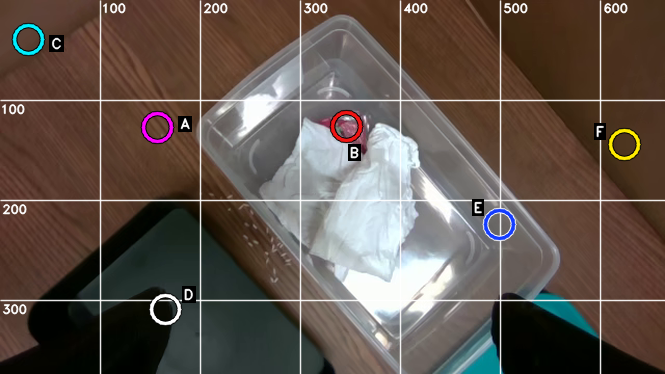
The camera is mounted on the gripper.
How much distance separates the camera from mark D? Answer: Approx. 9.3 centimeters
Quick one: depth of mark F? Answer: Approx. 39.2 centimeters
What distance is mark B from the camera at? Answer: Approx. 38.7 centimeters
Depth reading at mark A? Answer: Approx. 39.3 centimeters
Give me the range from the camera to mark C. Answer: Approx. 38.0 centimeters
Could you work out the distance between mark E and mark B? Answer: Approx. 20.0 centimeters
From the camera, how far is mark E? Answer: Approx. 36.5 centimeters
